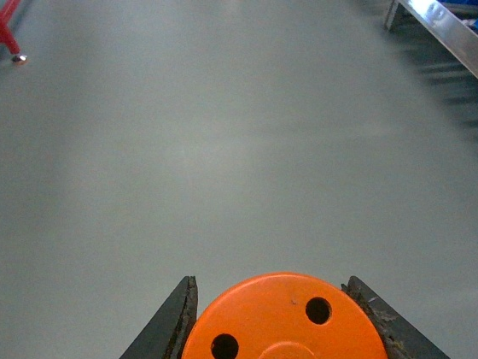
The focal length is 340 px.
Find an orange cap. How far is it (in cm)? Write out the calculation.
Location: (284, 342)
Edges: (187, 341), (381, 341)
Size in the image = 381 - 187 = 194 px
Actual size: about 4.3 cm
Distance = focal length * actual size / size in the image = 340 * 4.3 / 194 = 7.5 cm
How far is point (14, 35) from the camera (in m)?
2.070
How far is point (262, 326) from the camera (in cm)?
7.4
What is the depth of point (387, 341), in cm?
7.4
